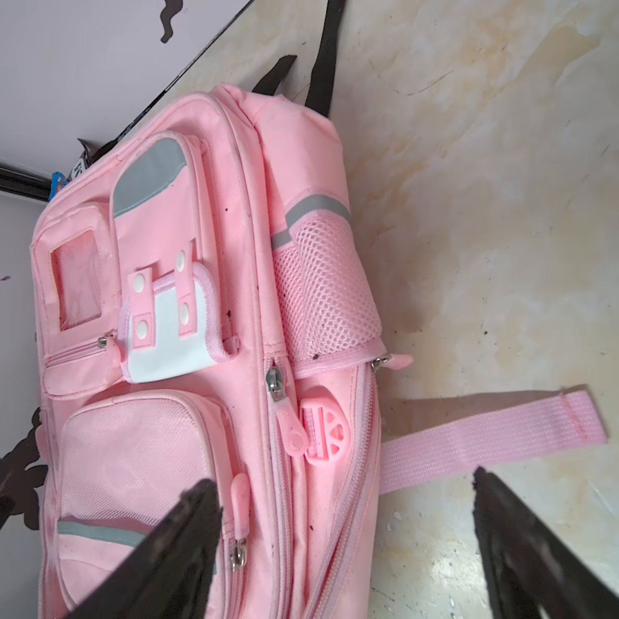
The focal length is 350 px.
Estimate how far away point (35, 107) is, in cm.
55.2
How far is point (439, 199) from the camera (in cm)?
24.6
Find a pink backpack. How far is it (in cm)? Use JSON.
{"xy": [213, 353], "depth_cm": 21.1}
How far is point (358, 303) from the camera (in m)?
0.184
